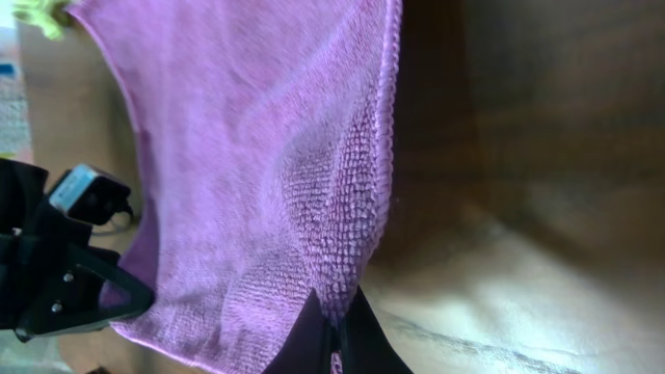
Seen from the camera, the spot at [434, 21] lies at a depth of 12.5 cm.
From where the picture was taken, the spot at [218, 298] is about 21.8 cm away.
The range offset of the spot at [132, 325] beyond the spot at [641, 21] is 15.6 cm.
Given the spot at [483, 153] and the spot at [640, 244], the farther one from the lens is the spot at [483, 153].
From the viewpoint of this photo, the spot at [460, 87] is 12.1 cm away.
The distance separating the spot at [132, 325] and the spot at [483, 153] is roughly 26.1 cm.
